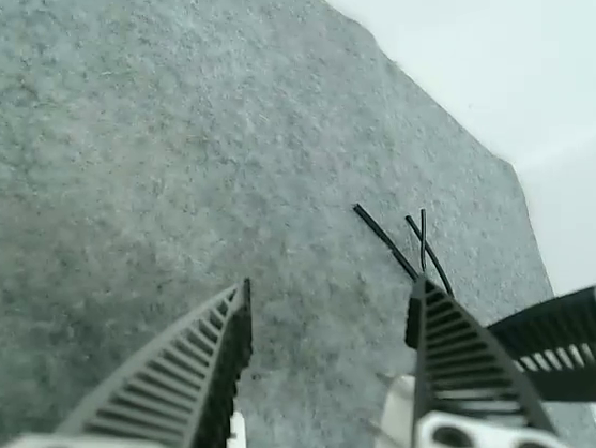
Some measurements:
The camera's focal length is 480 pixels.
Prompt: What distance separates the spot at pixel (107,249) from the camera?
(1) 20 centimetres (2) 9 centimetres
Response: (1)

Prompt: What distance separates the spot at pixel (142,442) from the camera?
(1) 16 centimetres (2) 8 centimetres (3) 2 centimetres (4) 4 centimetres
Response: (2)

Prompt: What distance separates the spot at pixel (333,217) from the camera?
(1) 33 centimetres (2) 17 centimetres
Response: (1)

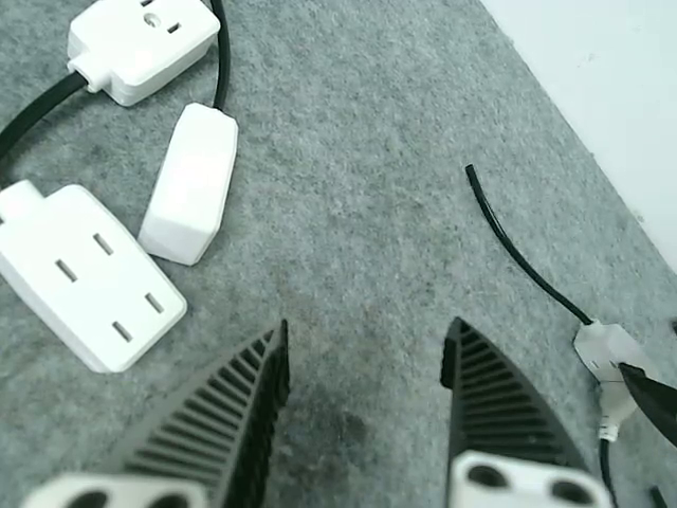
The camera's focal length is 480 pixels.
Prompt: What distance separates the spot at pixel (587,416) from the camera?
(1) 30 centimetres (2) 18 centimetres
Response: (1)

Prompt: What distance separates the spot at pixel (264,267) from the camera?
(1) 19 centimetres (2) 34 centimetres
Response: (1)

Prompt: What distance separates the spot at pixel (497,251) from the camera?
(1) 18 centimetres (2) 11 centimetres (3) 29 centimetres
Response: (3)

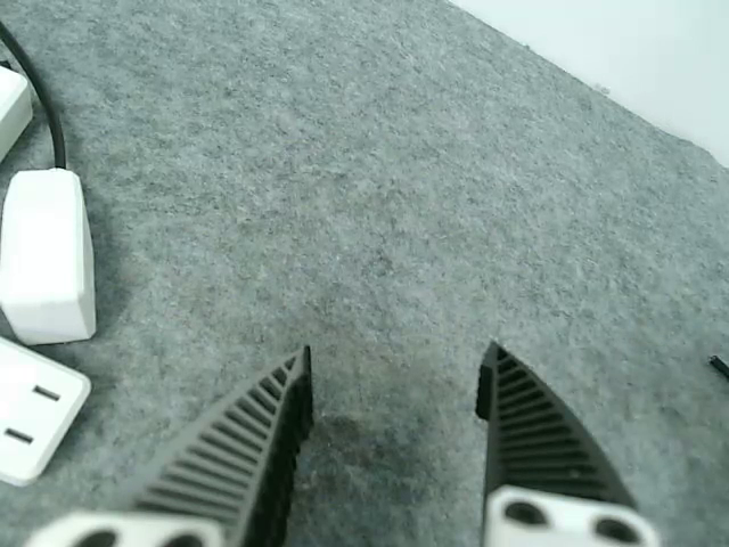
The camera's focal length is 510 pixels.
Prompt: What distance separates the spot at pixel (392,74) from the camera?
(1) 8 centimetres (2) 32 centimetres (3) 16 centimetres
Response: (2)

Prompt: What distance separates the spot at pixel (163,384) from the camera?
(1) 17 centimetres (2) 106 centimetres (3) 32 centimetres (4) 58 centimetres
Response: (1)

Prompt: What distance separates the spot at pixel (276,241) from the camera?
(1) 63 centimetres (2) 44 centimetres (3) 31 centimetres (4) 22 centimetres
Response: (4)

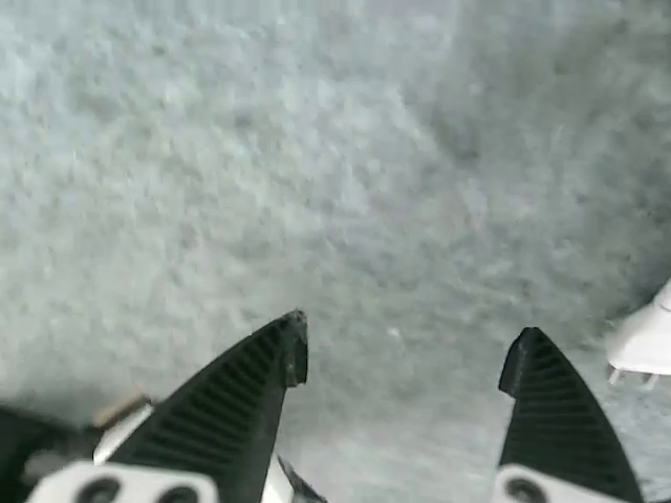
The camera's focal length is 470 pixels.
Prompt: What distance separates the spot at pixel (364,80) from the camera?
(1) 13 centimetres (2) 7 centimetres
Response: (1)

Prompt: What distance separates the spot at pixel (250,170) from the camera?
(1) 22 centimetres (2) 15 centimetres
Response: (2)

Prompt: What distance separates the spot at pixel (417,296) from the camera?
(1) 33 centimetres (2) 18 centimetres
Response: (2)

